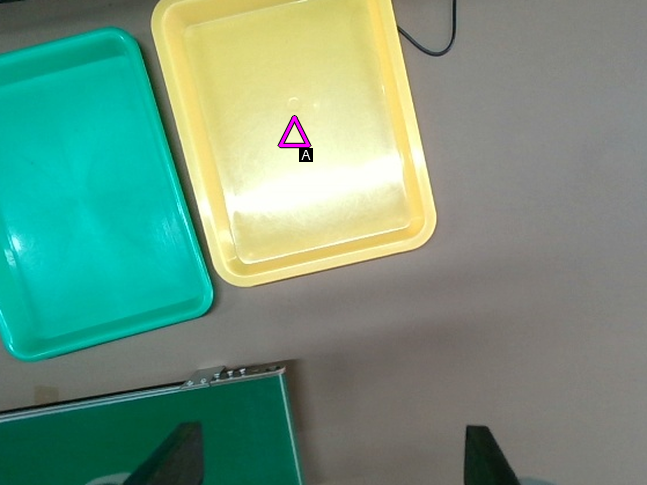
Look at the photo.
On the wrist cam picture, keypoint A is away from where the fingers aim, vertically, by 18.4 cm up.
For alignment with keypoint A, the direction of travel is left.
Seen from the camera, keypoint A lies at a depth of 53.0 cm.
